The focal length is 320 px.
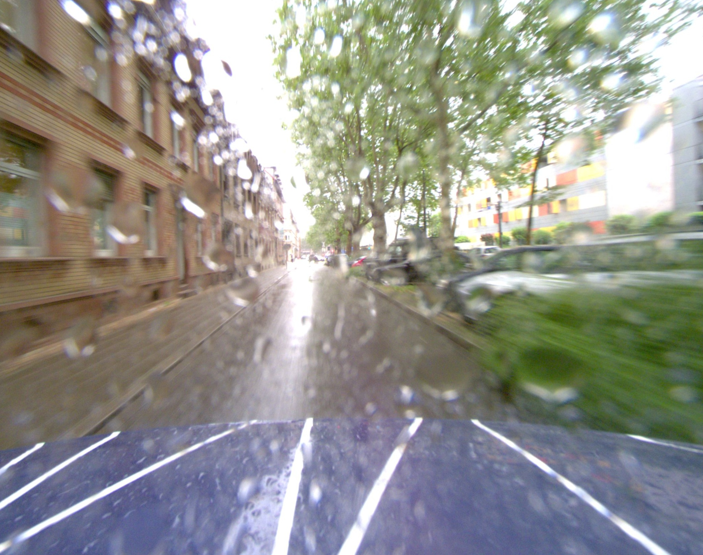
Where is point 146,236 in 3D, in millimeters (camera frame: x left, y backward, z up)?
(6169, -8854, 1203)

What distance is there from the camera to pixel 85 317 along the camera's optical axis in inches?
229

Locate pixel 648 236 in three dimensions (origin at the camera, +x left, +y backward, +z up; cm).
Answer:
(-2043, -2552, 302)

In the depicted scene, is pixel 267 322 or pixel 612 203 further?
pixel 612 203

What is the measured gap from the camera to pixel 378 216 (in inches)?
767

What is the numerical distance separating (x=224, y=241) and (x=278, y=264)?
90.5ft

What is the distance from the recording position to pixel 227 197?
648 inches

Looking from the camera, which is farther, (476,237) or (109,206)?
(476,237)

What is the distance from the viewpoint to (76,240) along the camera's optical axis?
553 centimetres

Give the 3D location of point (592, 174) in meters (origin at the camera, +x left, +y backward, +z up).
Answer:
(-22.61, -33.67, 9.95)

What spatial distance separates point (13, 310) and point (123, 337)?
1.99 metres

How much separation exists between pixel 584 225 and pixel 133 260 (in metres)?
34.4

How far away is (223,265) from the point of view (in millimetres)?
15883

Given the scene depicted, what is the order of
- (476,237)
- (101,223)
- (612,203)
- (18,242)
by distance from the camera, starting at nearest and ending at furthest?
(18,242) → (101,223) → (612,203) → (476,237)

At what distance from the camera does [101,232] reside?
22.3 feet

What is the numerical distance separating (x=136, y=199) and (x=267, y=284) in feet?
32.7

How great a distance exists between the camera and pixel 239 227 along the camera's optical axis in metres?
19.7

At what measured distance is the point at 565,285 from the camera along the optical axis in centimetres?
493

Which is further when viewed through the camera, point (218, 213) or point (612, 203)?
point (612, 203)

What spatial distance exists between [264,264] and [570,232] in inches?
1103

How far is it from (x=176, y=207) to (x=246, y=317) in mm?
5627

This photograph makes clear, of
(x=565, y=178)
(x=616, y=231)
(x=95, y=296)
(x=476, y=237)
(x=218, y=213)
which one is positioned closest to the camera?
(x=95, y=296)

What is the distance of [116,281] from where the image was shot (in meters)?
6.80
